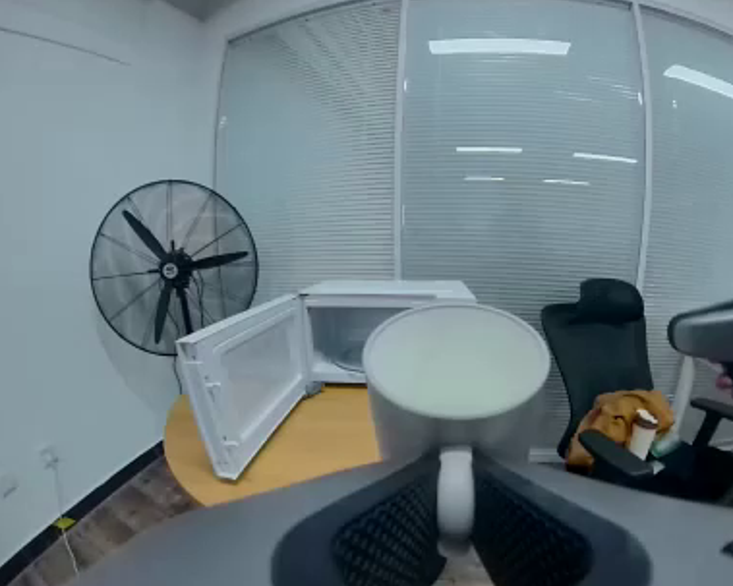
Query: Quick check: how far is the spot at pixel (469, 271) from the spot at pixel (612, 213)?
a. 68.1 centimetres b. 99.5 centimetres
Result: a
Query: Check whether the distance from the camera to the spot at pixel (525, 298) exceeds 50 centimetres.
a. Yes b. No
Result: a
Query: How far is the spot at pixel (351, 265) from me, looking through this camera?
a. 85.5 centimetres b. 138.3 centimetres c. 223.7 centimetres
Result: b
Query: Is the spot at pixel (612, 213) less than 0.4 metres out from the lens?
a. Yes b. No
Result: b
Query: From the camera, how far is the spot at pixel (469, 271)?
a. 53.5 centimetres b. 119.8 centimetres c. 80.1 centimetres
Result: b
